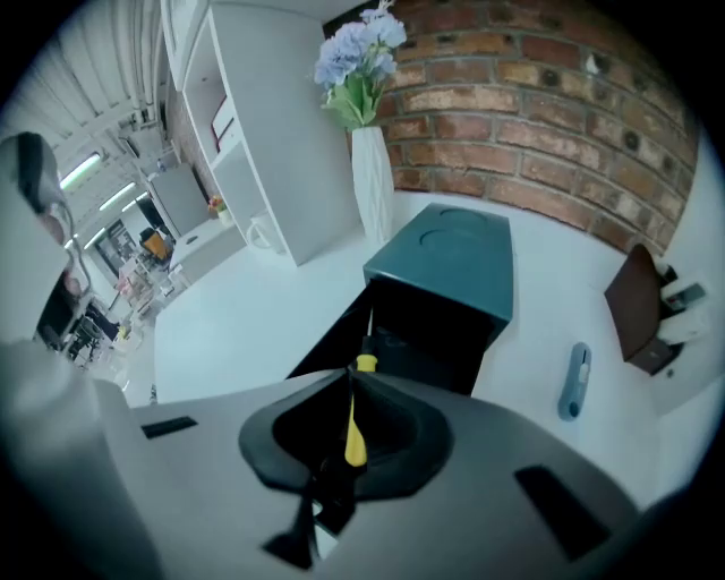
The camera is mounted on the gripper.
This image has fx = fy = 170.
**Question:** Is it the table at pixel (245,300) or the open box at pixel (453,259) that's farther from the camera? Tell me briefly.
**Answer:** That's the table.

**Question:** If I'm looking through this camera, how far away is the spot at (265,376) (cm)? Tell me briefly.
**Answer:** The spot at (265,376) sits about 18.5 cm away.

**Question:** At what distance from the camera does the spot at (441,176) appear (cm)? Tell me briefly.
**Answer:** It's about 32.0 cm away.

**Question:** If you measured from the camera, how much farther would the spot at (426,221) be than the spot at (478,377) (cm)? Tell me briefly.
**Answer:** 10.3 cm farther.

**Question:** Along the viewing direction, how far away is the spot at (333,220) (cm)? Tell me briefly.
**Answer:** 37.4 cm from the camera.

